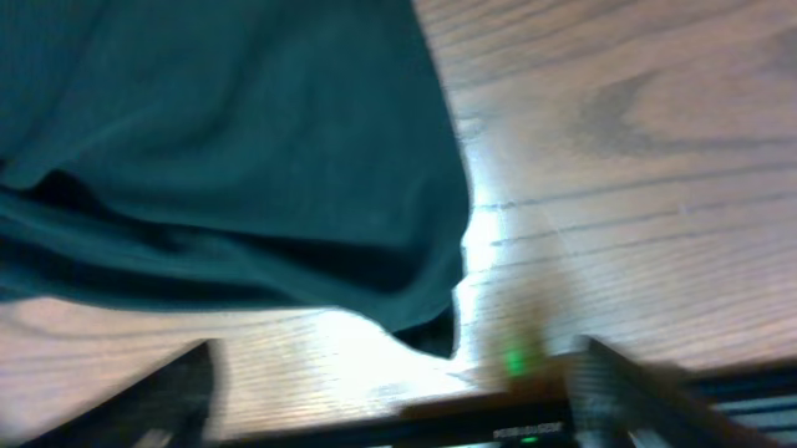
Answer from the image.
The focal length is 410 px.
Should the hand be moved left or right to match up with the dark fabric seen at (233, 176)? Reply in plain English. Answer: Left for the dark fabric seen at (233, 176).
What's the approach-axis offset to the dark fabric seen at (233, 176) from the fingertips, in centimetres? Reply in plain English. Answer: 13.5 cm ahead.
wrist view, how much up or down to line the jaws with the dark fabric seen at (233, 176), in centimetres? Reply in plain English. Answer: It's 0.4 cm up.
